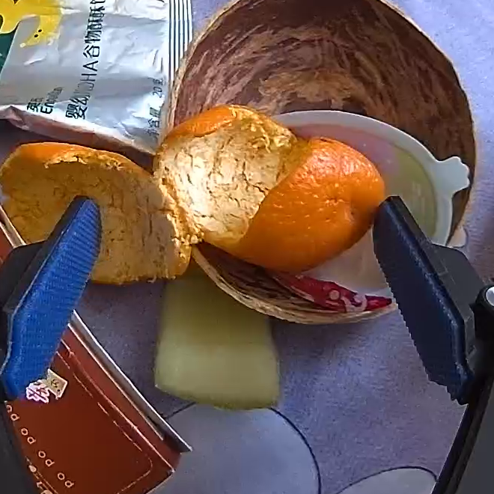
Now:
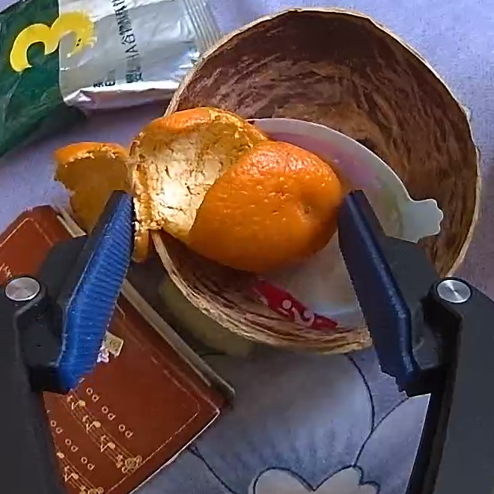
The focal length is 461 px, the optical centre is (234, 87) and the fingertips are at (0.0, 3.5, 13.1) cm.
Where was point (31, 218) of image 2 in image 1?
out of view
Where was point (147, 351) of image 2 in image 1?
[94, 395]
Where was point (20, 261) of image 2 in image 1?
out of view
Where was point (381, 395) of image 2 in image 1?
[329, 477]
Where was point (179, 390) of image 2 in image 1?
[127, 441]
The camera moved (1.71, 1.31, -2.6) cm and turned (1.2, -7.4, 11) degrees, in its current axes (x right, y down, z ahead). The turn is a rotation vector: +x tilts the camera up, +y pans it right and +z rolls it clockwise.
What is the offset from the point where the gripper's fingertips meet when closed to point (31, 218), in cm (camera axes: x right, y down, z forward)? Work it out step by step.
Match in image 1: out of view, so can't triangulate
Depth ~ 15.0 cm
Right of the camera ~ -7.3 cm
Down from the camera ~ 4.7 cm
Offset = (right, down, depth) - fingertips = (-7.3, 4.7, 15.0) - (0.0, 3.5, 13.1) = (-7.3, 1.2, 1.9) cm
Between the fingers? no
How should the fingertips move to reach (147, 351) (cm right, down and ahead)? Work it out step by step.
Match in image 1: (94, 395)
Lens distortion: too large to triangulate
Depth ~ 12.1 cm
Right of the camera ~ -2.6 cm
Down from the camera ~ 8.0 cm
Offset = (right, down, depth) - fingertips = (-2.6, 8.0, 12.1) - (0.0, 3.5, 13.1) = (-2.6, 4.5, -1.0) cm
Between the fingers? no
